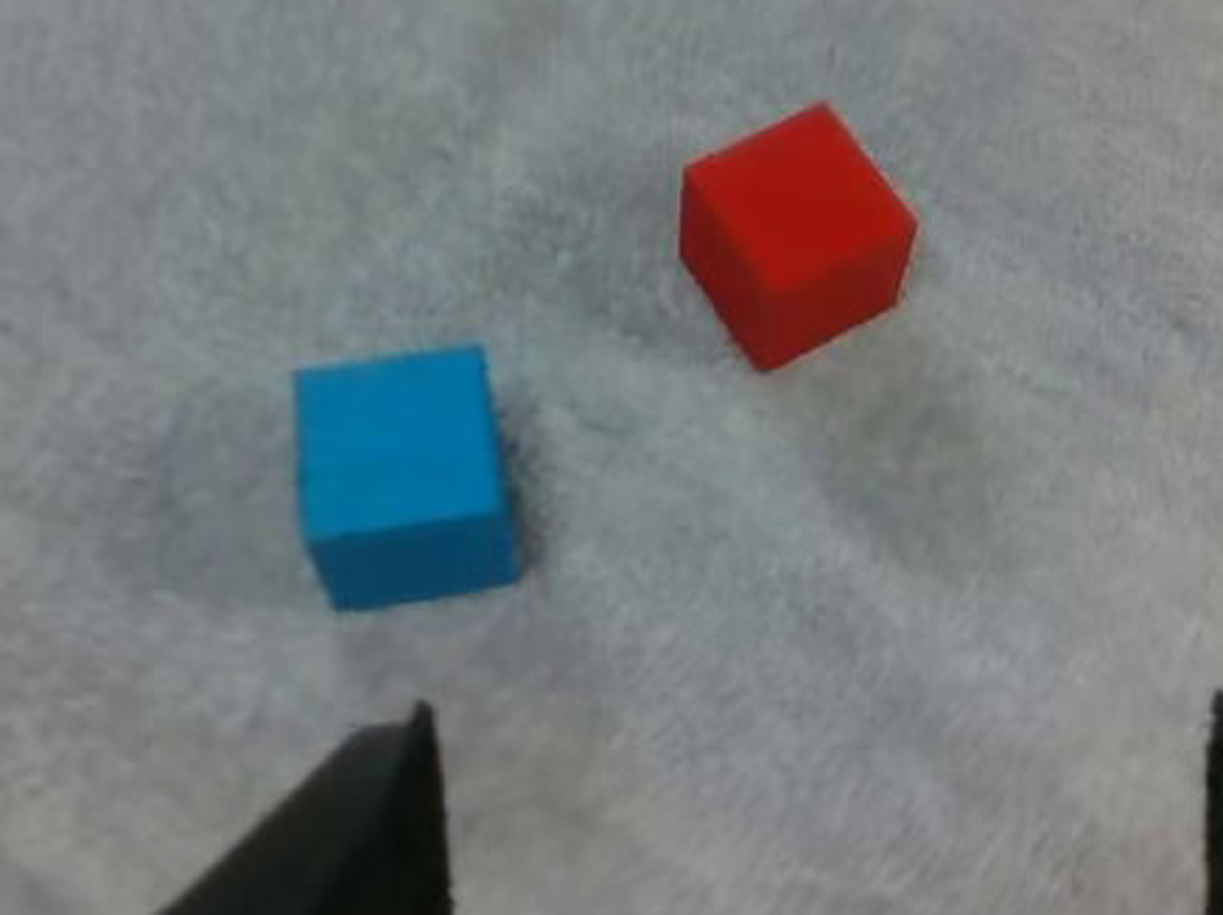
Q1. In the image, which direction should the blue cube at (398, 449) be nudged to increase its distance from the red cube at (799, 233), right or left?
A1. left

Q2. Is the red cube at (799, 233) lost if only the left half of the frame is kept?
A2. yes

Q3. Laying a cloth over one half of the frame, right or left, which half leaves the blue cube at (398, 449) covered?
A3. left

